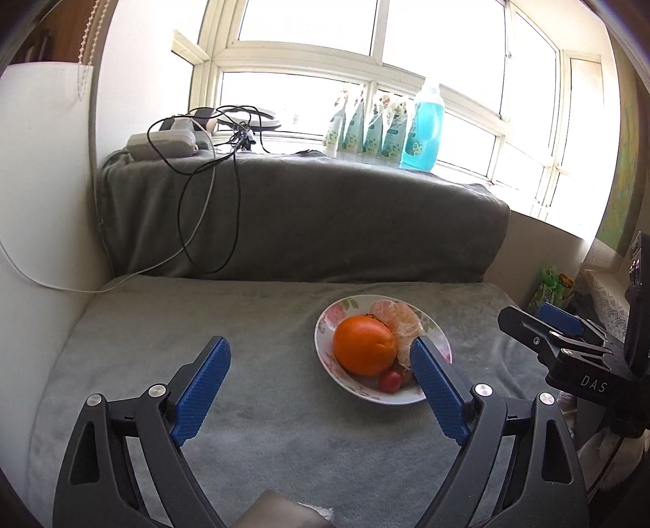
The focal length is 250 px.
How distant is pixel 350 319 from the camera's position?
0.893ft

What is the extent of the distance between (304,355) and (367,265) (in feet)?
0.722

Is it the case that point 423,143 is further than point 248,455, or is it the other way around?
point 423,143

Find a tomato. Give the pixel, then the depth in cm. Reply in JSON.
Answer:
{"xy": [389, 381], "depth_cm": 23.7}

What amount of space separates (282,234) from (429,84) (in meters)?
0.679

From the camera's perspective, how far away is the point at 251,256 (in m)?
0.398

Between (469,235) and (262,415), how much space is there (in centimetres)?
48.2

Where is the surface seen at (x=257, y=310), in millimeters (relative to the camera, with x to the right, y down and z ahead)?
(-89, 57, 345)

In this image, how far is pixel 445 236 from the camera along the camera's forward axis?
44.1 cm

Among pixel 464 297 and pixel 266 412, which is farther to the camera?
pixel 464 297

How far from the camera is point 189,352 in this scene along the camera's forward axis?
26.2 cm

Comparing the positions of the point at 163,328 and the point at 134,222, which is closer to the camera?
the point at 163,328

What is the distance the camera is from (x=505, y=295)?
1.486 feet

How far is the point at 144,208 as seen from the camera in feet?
1.030

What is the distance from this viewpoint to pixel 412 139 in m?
0.666

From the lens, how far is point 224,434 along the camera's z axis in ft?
0.618

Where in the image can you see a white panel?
(37, 203)

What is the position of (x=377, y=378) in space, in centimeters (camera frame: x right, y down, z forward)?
(6.5, 12.3, 26.1)

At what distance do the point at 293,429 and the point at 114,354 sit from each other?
240 mm
